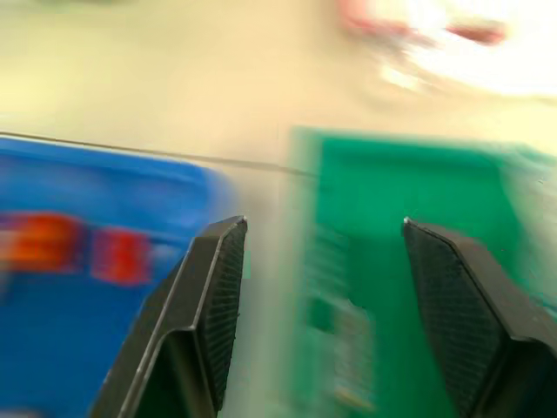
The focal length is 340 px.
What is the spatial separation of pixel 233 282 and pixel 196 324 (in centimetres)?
2.0

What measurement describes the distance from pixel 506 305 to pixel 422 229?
0.104ft

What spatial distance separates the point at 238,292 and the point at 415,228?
51mm

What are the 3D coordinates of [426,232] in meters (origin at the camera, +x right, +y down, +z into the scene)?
(0.038, 0.006, 0.086)

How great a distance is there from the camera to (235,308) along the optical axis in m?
0.077

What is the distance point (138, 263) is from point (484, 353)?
0.628 ft

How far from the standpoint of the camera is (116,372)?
0.178 feet

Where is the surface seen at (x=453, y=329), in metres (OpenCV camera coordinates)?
(0.037, 0.025, 0.069)

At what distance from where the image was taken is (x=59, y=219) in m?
0.214

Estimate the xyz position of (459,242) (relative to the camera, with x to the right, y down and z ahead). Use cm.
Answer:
(4.0, 0.7, 7.4)

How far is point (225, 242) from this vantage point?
7.6 centimetres

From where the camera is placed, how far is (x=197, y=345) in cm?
5.9

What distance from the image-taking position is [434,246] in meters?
0.080

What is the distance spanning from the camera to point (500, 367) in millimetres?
57

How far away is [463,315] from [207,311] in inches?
1.93

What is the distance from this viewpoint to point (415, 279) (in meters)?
0.097

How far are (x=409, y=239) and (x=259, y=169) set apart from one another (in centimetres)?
13.8

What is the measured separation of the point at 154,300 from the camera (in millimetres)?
63
